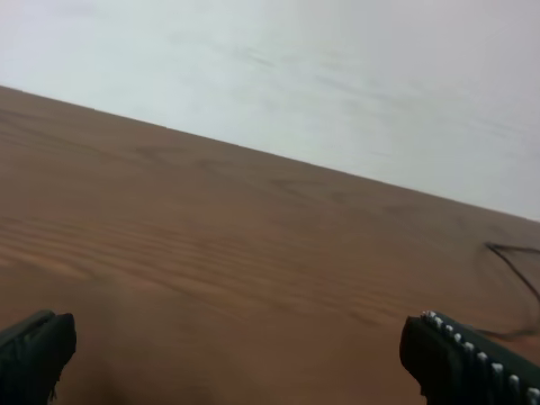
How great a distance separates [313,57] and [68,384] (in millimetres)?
501

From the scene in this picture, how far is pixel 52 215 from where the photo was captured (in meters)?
0.331

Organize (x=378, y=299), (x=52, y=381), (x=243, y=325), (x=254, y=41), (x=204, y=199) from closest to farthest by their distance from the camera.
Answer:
1. (x=52, y=381)
2. (x=243, y=325)
3. (x=378, y=299)
4. (x=204, y=199)
5. (x=254, y=41)

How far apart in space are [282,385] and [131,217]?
21.7 cm

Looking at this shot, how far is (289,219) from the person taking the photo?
472 millimetres

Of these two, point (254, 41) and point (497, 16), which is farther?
point (497, 16)

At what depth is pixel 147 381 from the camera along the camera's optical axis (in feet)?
0.782

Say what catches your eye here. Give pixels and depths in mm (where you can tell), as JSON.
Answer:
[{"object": "black strand", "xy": [521, 275]}, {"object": "pale wall", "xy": [330, 68], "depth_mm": 557}]

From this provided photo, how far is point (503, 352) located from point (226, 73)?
0.526 m

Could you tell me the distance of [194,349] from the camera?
271 millimetres

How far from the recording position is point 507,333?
0.430 metres

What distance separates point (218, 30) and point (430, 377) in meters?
0.515

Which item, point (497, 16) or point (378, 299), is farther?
point (497, 16)

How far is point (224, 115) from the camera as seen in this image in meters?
0.571

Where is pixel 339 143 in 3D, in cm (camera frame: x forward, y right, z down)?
(62.4, 11.4, -9.9)

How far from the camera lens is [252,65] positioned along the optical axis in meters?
0.539

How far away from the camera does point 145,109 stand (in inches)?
21.67

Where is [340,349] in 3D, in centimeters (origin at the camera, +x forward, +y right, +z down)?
(32.4, 6.1, 12.8)
